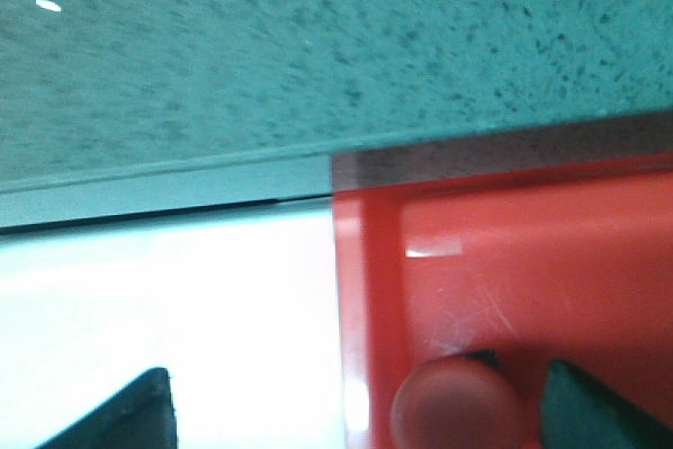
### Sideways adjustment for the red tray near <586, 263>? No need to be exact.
It comes to 92 millimeters to the right.

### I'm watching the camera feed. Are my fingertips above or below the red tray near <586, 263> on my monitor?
In the photo, the fingertips are below the red tray near <586, 263>.

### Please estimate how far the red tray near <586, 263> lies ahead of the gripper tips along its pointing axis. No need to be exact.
Estimated 119 millimeters.

